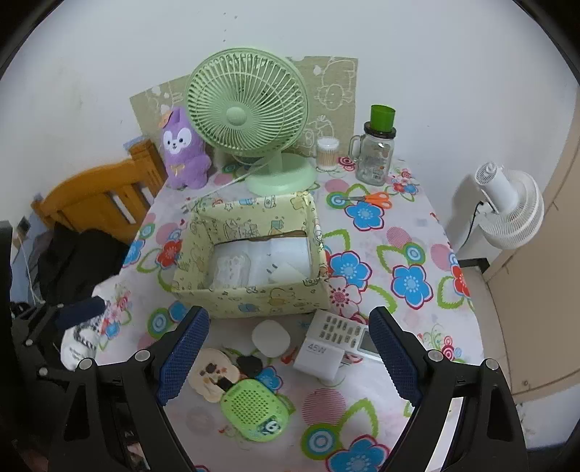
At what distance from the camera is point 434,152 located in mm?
543

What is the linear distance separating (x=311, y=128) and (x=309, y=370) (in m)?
0.543

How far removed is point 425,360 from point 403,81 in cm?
61.4

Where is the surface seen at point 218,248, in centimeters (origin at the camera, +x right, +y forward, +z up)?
(-13.1, 40.2, 0.0)

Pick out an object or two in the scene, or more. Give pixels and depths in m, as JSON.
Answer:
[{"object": "flowered worktop", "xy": [447, 330], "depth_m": 0.277}, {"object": "white round puck", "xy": [271, 338], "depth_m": 0.294}, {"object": "cream shell-like disc", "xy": [214, 376], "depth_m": 0.267}, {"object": "green speaker", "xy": [255, 409], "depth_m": 0.238}, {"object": "yellow patterned box", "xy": [254, 296], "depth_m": 0.257}, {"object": "white remote", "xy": [343, 332], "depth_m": 0.284}]

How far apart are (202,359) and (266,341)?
0.103 metres

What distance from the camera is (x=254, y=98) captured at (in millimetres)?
275

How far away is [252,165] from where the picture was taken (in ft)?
1.813

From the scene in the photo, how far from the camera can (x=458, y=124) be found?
17.66 inches

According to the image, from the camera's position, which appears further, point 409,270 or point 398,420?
point 409,270

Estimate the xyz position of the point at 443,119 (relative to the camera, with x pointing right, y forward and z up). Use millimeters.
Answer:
(449, 450, 375)

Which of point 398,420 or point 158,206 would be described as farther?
point 158,206

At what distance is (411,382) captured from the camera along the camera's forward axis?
6.2 centimetres

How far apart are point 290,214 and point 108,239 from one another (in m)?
0.904

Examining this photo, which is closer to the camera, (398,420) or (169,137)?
(398,420)

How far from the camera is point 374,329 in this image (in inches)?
4.08

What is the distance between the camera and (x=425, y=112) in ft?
1.469

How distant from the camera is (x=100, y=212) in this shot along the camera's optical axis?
0.681m
